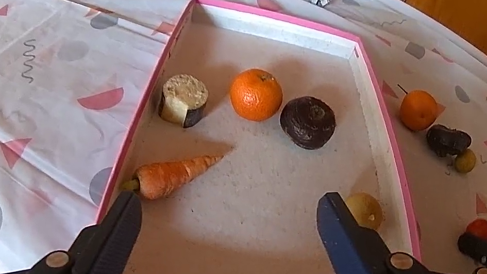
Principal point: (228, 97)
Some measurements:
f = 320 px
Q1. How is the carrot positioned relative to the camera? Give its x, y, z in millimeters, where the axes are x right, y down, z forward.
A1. (-40, 39, 175)

